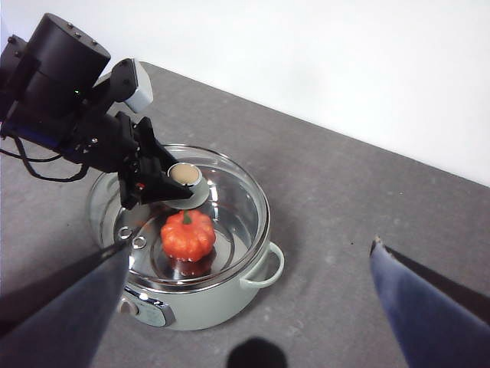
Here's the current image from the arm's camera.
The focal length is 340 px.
**Which way along the left-right axis of the frame is the lid at 233,195 from the hand?
a: right b: left**
b: left

**Assuming the fingertips can cover 0.2 metres in a straight line, is the pot at 230,300 close enough for them to reach?
a: Yes b: No**
b: No

**in the photo, does the pot at 230,300 have to go down or up to get to the orange pumpkin at 187,234?
a: down b: up**
b: up

